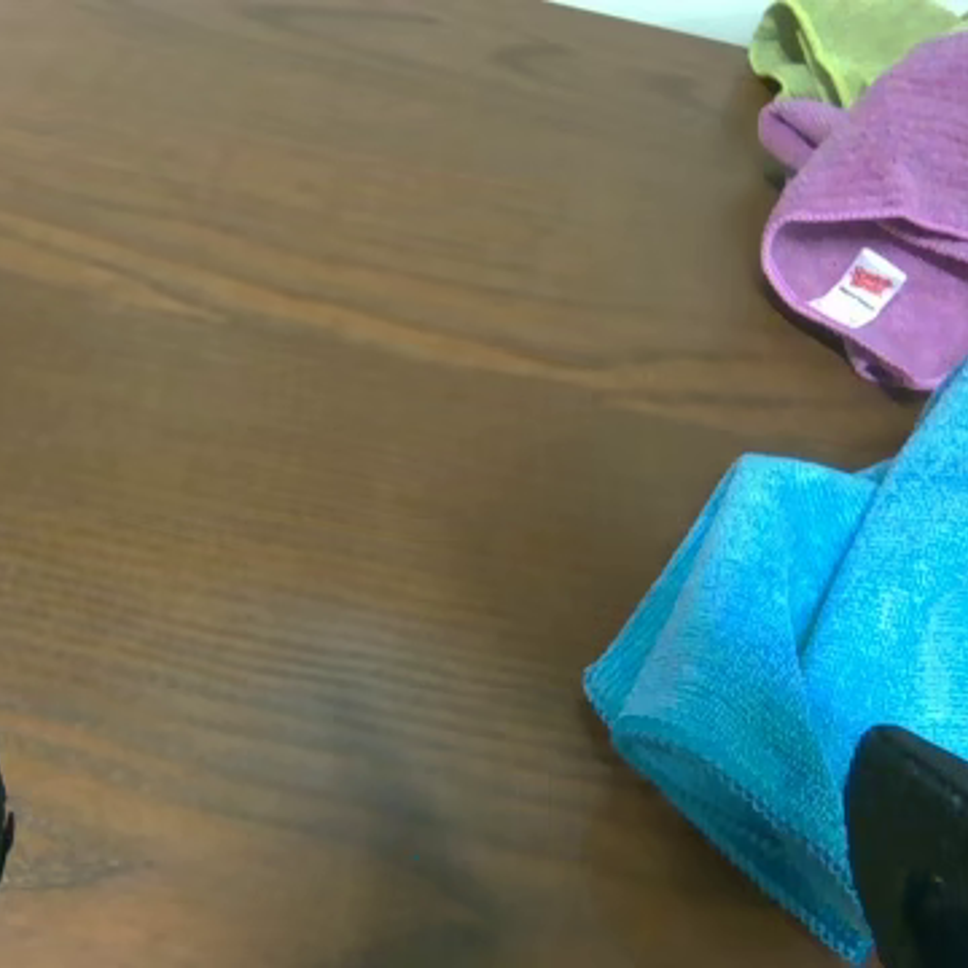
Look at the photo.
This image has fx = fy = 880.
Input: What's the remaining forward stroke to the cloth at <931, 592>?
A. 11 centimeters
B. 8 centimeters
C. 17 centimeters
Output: A
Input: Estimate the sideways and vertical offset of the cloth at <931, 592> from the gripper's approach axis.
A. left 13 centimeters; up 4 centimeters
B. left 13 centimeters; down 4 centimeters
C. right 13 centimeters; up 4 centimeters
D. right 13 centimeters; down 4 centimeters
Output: D
